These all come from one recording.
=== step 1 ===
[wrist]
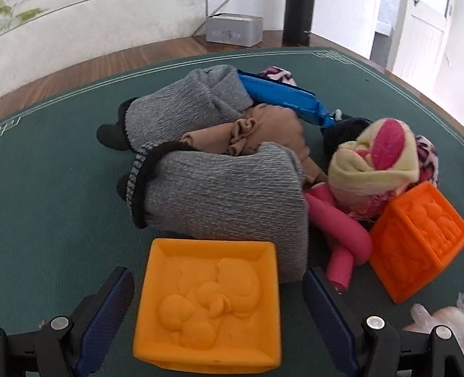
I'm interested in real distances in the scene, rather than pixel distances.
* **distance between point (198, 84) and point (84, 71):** 41 cm
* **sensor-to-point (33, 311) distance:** 12 cm
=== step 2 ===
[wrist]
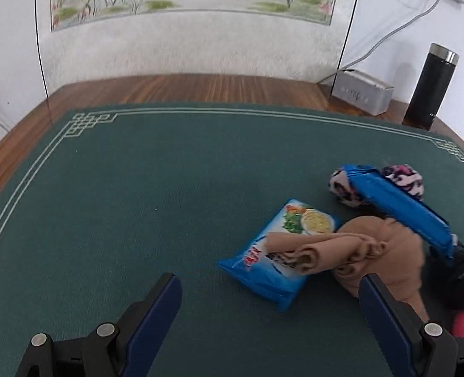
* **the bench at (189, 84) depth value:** 48 cm
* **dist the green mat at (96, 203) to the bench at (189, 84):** 34 cm
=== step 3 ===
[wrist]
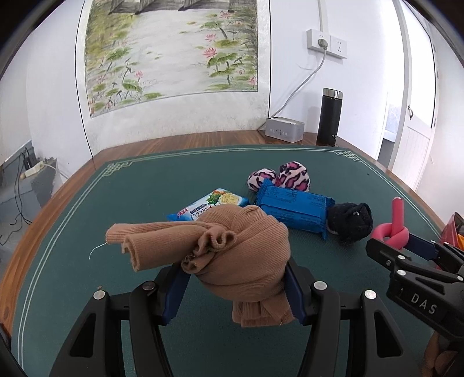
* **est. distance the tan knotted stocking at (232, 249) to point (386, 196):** 37 cm
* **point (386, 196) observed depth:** 27 cm
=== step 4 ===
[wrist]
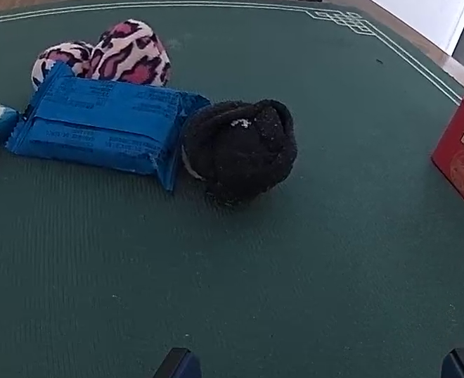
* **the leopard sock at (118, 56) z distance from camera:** 24 cm
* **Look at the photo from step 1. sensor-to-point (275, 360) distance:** 8 cm
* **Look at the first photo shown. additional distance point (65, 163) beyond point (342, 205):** 7 cm
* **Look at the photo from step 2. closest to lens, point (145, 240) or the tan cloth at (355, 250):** The tan cloth at (355, 250)
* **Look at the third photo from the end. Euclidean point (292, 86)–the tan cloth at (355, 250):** 45 cm
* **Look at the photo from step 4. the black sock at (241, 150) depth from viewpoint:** 20 cm
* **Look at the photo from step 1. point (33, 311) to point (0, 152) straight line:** 25 cm
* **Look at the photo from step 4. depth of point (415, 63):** 44 cm
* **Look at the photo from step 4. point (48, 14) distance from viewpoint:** 41 cm
